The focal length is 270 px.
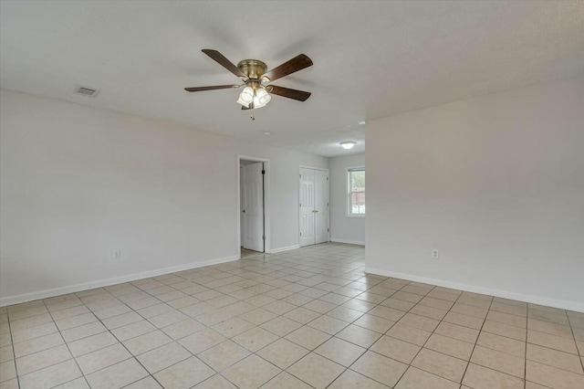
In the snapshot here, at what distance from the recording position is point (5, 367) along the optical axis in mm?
1937

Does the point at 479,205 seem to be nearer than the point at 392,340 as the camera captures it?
No

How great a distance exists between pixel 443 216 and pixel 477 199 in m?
0.46

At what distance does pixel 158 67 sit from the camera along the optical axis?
256 centimetres

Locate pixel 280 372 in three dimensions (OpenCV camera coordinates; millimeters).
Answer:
(-80, 1246, 1873)

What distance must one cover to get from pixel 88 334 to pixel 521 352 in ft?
11.9

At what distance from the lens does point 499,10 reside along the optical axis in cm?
182

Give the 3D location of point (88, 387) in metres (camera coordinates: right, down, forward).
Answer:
(-1.32, 1.25, 1.73)

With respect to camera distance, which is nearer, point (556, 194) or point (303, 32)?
point (303, 32)

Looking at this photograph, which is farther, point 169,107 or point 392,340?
point 169,107

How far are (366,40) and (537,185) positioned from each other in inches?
102

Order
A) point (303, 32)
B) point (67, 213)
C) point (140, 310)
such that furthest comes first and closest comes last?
point (67, 213)
point (140, 310)
point (303, 32)

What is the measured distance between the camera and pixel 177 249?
448 cm

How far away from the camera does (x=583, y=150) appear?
2.79m

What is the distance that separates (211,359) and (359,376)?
109 centimetres

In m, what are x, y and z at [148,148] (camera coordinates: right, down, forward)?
(-2.24, -0.72, 4.15)

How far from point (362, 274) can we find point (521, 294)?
1.94m

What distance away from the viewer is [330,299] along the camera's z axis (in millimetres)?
3193

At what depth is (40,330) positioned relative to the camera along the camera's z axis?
2479 millimetres

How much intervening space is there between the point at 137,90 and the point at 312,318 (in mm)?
3199

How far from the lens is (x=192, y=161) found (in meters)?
4.70

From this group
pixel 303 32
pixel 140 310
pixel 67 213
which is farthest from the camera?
pixel 67 213

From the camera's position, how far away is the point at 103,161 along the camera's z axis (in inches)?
147
